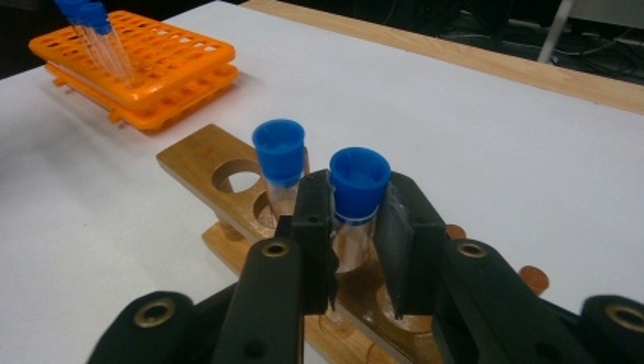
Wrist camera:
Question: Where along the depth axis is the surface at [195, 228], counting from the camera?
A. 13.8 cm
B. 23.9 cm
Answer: B

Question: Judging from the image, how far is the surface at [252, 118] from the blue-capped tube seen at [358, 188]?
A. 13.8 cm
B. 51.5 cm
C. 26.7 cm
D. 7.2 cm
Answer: C

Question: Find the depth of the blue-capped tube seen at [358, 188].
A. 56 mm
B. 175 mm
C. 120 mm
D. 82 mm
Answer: D

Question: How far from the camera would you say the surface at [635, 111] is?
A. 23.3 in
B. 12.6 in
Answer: B

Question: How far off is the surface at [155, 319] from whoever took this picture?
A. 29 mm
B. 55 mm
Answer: B

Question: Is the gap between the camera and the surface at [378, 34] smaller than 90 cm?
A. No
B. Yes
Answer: B

